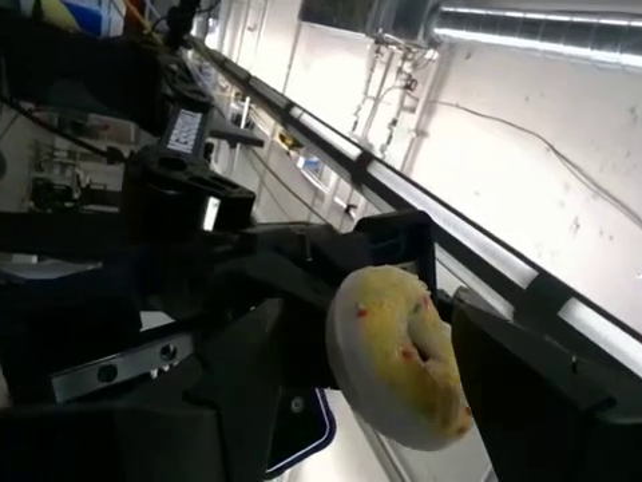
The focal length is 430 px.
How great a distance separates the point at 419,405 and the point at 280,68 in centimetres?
387.8

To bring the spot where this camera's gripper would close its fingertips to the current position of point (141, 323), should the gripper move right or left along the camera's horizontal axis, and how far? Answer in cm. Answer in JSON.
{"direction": "left", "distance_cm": 7.7}

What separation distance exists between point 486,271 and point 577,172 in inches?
30.06

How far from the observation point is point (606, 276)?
1608 mm

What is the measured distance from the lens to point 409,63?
8.052 ft

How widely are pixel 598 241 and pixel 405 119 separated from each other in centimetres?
124.7

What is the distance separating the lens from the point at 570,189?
173.5cm

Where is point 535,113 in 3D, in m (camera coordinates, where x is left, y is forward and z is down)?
(-0.948, 1.873, -0.563)

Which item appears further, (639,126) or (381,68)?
(381,68)

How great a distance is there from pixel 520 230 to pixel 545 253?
15.0 cm

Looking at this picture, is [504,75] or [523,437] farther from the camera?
[504,75]

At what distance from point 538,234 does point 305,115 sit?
1893mm

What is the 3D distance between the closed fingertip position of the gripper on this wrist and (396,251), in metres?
0.12

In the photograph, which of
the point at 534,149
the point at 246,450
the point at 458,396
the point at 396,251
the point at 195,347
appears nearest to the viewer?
the point at 246,450

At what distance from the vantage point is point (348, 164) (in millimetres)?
2463

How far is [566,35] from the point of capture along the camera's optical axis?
1.63 meters

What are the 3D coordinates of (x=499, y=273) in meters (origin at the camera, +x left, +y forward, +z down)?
(-0.536, 1.277, 0.098)

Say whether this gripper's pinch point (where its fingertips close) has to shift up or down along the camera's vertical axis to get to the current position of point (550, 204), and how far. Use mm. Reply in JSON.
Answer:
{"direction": "up", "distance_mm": 176}

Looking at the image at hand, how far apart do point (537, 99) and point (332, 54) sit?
1.66 metres

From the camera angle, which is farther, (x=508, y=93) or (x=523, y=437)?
(x=508, y=93)

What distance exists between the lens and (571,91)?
1751mm

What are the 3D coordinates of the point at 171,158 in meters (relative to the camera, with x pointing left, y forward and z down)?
(0.101, 0.299, -0.056)

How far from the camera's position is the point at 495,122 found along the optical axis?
79.97 inches

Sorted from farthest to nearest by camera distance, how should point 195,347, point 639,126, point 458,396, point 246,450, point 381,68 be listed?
point 381,68 → point 639,126 → point 195,347 → point 458,396 → point 246,450

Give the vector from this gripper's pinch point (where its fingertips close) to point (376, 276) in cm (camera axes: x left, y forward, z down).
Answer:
(-0.1, 0.8, -1.1)

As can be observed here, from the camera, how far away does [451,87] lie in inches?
88.84

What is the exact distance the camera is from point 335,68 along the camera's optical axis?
3050 millimetres
